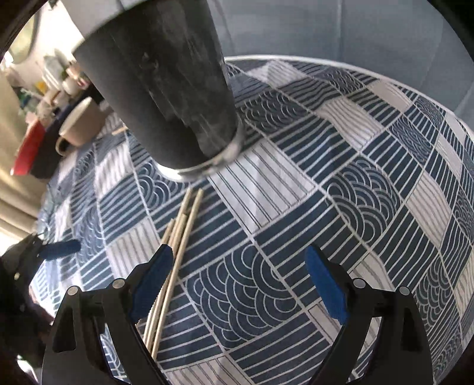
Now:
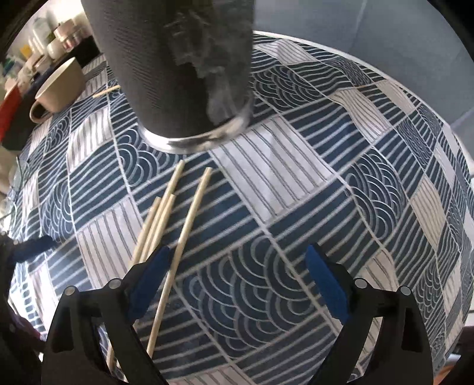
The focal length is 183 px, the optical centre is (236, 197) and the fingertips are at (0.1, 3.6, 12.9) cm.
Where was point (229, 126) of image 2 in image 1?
[225, 153]
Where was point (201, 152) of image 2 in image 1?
[202, 179]
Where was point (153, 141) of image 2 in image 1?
[164, 172]
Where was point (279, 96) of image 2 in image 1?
[267, 120]
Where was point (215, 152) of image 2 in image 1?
[212, 178]
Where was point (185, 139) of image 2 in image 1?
[188, 169]
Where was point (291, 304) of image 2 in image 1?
[278, 303]
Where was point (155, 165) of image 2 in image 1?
[167, 192]
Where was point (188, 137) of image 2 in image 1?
[190, 168]
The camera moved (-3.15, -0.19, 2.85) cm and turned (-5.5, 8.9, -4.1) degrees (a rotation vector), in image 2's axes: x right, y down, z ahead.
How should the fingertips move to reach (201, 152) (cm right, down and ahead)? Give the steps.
Match in image 1: (202, 179)
Lens distortion: small
With the camera's turn undone = (202, 179) rotated by (5.5, -8.9, 4.1) degrees = (173, 156)
Shift in x = 173 - 201 = -28 px
Pixels from centre = 173 - 236 = -63 px
Depth = (focal length × move right - pixels from centre × move ahead) / shift = (183 × (-3.15) - (-63) × 2.85) / (-28) = (-576.45 - (-179.55)) / (-28) = -396.9 / (-28) = 14.2 cm
Right of the camera = (x - centre x) × depth / focal length = (201 - 236) × 14.2 / 183 = -2.7 cm
Down from the camera = (y - centre y) × depth / focal length = (152 - 197) × 14.2 / 183 = -3.5 cm
From the fingertips = (right, down, depth) - fingertips = (-2.7, -3.5, 14.2) - (0.1, 3.6, 12.9) = (-2.8, -7.1, 1.3) cm
Between the fingers? no
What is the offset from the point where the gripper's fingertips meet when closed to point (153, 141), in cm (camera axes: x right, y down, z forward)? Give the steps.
Match in image 1: (164, 172)
Lens distortion: too large to triangulate
Estimated depth ≈ 14.5 cm
Right of the camera ≈ -7.4 cm
Down from the camera ≈ -5.0 cm
From the fingertips = (right, down, depth) - fingertips = (-7.4, -5.0, 14.5) - (0.1, 3.6, 12.9) = (-7.5, -8.6, 1.6) cm
Between the fingers? no
